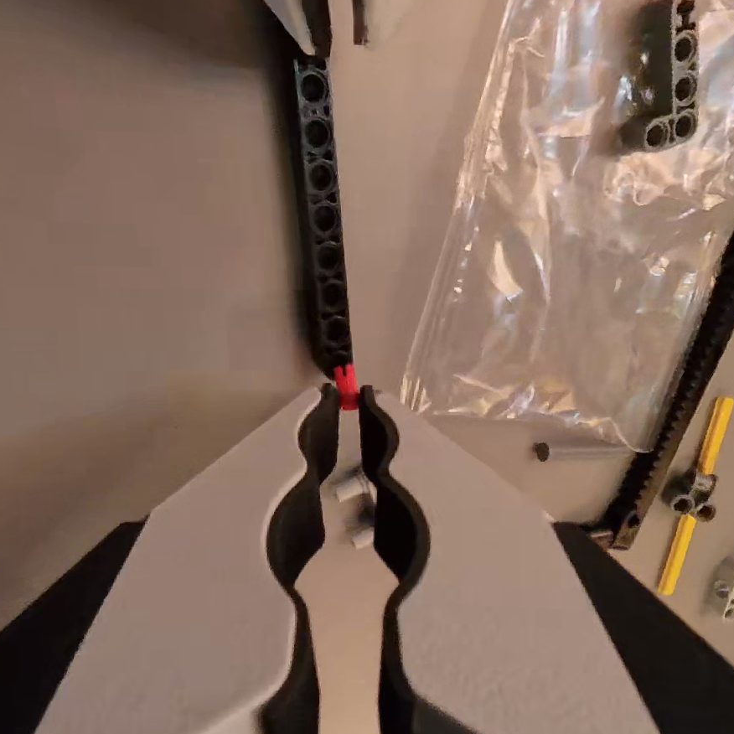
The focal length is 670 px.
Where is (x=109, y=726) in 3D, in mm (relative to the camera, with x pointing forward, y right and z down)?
(62, -26, 36)

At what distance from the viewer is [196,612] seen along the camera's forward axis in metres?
0.076

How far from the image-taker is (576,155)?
0.173 metres

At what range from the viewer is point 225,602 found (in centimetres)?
7.7

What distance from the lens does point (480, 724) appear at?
0.209 feet

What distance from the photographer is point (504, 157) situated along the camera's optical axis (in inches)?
6.55

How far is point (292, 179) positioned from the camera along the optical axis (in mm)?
151

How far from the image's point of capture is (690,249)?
7.62 inches

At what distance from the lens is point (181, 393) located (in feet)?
0.503

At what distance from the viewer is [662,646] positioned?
74 millimetres

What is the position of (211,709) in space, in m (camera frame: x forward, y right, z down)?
(0.064, -0.016, 0.035)
